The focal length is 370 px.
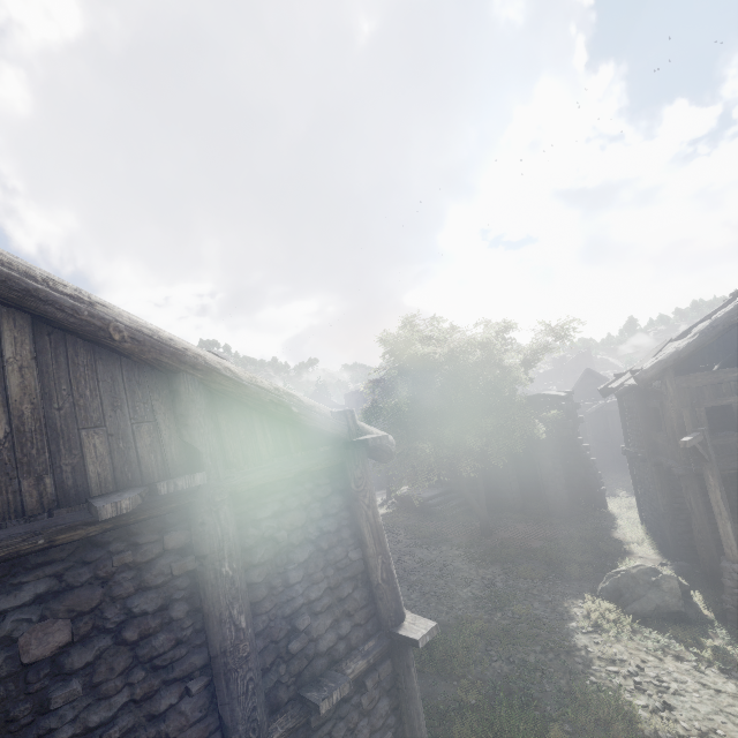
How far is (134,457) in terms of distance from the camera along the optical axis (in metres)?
4.09

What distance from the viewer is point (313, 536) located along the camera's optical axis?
5.29 metres

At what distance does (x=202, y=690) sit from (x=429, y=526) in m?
17.6

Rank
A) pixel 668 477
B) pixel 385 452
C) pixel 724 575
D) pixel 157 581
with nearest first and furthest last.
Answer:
1. pixel 157 581
2. pixel 385 452
3. pixel 724 575
4. pixel 668 477

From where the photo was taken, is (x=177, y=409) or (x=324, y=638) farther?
(x=324, y=638)

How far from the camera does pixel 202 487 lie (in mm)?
4332

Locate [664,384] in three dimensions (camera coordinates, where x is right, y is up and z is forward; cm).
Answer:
(996, -52, 1242)

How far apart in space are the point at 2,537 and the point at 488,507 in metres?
23.9

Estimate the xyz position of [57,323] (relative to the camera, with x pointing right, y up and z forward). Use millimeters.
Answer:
(-3248, 474, 3842)

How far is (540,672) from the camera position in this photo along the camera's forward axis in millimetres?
8547

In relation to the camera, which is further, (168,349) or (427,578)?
(427,578)

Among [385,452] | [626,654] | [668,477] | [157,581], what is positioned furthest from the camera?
[668,477]

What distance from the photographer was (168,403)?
14.6ft

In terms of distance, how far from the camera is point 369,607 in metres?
5.65

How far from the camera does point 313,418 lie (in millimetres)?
5641

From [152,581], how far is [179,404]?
1.92 metres

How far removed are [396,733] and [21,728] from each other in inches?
185

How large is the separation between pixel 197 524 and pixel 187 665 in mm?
1414

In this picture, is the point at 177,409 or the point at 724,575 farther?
the point at 724,575

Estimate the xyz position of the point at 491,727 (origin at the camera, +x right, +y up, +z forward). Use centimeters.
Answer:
(249, -727, 749)

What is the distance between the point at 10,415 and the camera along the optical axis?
349 cm

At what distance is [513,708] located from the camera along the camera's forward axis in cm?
710

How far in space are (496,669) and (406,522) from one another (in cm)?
1264
